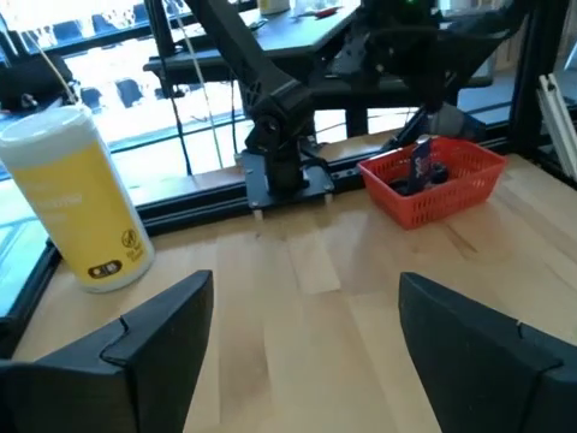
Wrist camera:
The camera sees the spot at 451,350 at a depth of 81 millimetres.
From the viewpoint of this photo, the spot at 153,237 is 574 millimetres away.
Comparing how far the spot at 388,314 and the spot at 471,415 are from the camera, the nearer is the spot at 471,415.
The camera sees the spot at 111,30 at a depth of 2760 millimetres.
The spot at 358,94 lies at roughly 789 millimetres from the camera.
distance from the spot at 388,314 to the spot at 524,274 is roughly 149 millimetres
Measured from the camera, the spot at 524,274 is 411 millimetres away.
